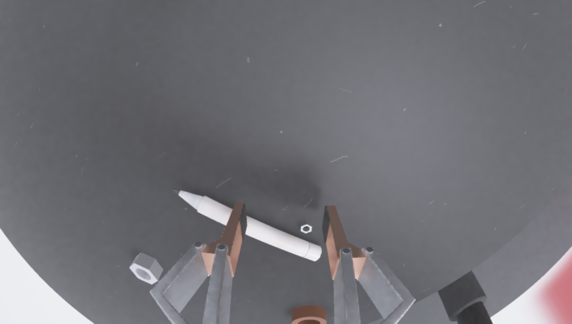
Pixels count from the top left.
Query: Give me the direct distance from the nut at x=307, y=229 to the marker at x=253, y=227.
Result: 5.0 cm
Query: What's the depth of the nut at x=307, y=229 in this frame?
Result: 20.7 cm
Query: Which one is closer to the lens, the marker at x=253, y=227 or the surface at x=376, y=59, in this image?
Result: the surface at x=376, y=59
